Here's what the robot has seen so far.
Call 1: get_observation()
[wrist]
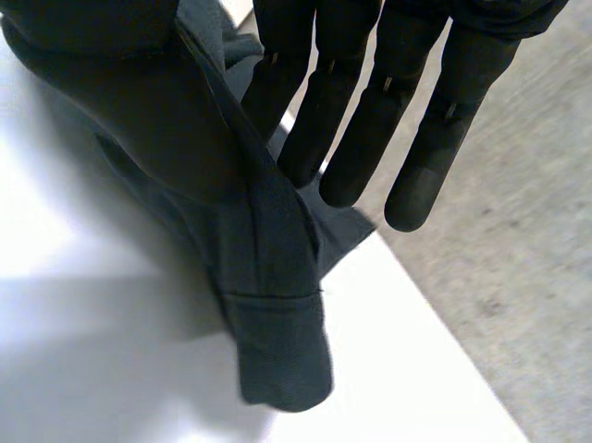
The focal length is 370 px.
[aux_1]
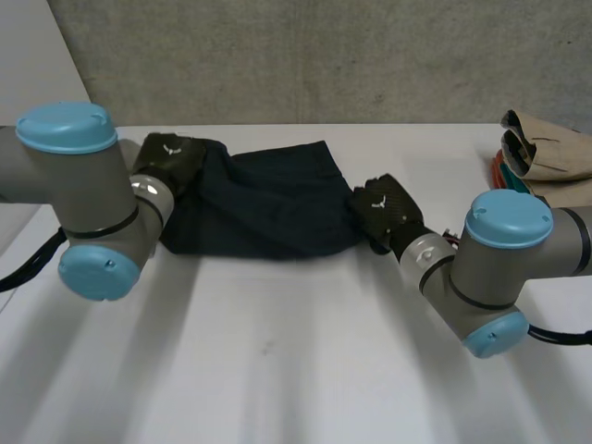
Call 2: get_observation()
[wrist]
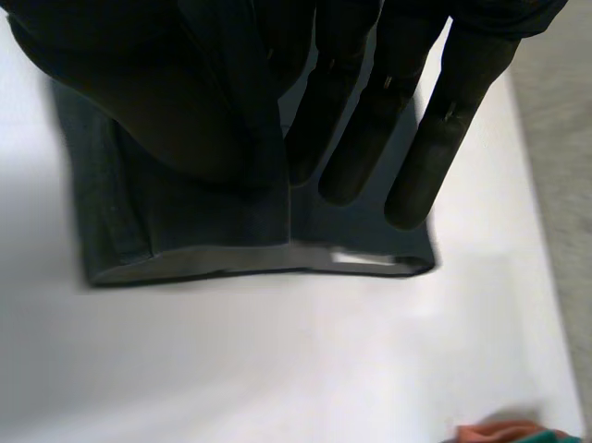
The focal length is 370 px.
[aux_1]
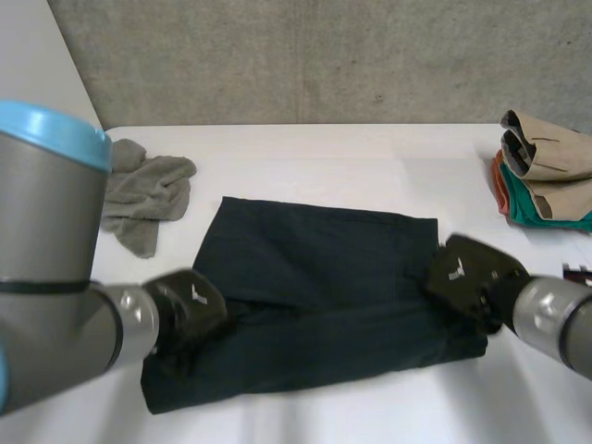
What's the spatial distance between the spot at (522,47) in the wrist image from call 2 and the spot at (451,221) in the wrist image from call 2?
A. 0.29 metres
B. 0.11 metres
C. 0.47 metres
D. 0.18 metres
C
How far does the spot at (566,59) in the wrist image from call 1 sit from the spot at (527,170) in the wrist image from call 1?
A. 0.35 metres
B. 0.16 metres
B
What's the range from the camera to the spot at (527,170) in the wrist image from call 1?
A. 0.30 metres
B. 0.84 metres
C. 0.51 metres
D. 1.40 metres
C
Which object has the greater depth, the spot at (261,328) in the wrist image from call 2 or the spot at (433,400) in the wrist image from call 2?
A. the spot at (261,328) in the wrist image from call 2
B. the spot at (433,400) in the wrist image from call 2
B
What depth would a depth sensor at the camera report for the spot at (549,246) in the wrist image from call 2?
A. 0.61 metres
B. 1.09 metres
A
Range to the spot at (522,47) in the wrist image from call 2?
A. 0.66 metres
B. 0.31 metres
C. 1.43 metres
A
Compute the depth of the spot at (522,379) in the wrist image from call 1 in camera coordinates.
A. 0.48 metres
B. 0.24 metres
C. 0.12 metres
A
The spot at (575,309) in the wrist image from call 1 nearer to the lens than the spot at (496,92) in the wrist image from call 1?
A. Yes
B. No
A
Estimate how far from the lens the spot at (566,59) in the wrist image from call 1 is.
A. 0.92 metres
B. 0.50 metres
B
